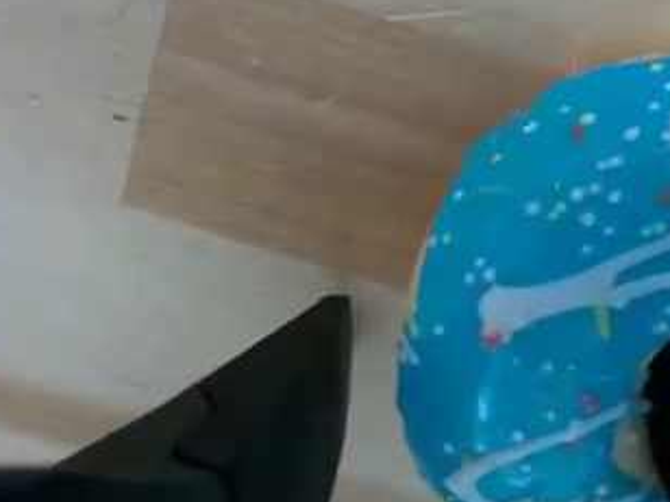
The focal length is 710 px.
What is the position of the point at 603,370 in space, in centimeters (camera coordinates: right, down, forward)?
(3.1, 1.4, 7.8)

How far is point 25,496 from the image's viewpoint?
0.039 meters

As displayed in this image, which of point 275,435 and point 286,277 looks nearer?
point 275,435

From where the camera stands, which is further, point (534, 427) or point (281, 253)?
point (281, 253)

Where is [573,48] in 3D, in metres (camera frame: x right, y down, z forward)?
(0.034, -0.029, 0.095)

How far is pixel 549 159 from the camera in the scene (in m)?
0.075

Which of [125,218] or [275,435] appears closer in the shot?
[275,435]

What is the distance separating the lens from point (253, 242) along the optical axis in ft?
0.361

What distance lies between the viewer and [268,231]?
0.109 meters

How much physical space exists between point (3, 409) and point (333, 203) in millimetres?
65

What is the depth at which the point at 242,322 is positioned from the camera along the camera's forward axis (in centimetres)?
11.5

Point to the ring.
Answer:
(462, 357)

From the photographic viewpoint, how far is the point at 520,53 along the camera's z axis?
0.316ft

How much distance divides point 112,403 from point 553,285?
0.078 m

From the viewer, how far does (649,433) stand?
0.089m

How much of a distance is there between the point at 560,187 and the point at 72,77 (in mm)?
71

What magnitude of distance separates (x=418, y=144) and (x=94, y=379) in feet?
0.211

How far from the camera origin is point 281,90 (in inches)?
4.01
